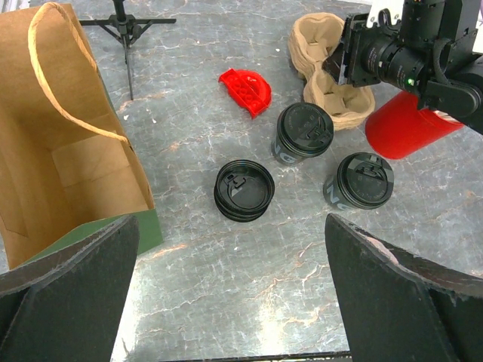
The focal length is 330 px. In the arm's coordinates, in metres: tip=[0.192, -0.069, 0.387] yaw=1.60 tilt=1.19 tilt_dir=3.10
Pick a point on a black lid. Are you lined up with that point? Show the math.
Black lid: pixel (244, 188)
Where the gripper would land if it went straight down: (189, 266)
Gap right in the picture ≈ 0.079 m
Gap up in the picture ≈ 0.117 m
Picture right, in the arm's axes = (cos(yaw), sin(yaw)) = (cos(1.60), sin(1.60)) = (-0.029, 1.000)
Picture up, in the arm's axes = (-sin(yaw), cos(yaw)) = (-1.000, -0.029)
Move = gap right * picture right + gap up * picture up = 0.079 * (-0.029, 1.000) + 0.117 * (-1.000, -0.029) = (-0.119, 0.076) m
New position = tip + move = (0.192, -0.069) + (-0.119, 0.076) = (0.073, 0.007) m
Distance to move = sqrt((-0.119)^2 + 0.076^2) = 0.141 m
Lined up (within 0.02 m)? 0.141 >= 0.02, so no
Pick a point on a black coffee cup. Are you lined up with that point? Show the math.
Black coffee cup: pixel (303, 139)
Where the gripper would land if it went straight down: (189, 266)
Gap right in the picture ≈ 0.158 m
Gap up in the picture ≈ 0.179 m
Picture right, in the arm's axes = (cos(yaw), sin(yaw)) = (cos(1.60), sin(1.60)) = (-0.029, 1.000)
Picture up, in the arm's axes = (-sin(yaw), cos(yaw)) = (-1.000, -0.029)
Move = gap right * picture right + gap up * picture up = 0.158 * (-0.029, 1.000) + 0.179 * (-1.000, -0.029) = (-0.184, 0.153) m
New position = tip + move = (0.192, -0.069) + (-0.184, 0.153) = (0.008, 0.084) m
Distance to move = sqrt((-0.184)^2 + 0.153^2) = 0.239 m
Lined up (within 0.02 m)? 0.239 >= 0.02, so no
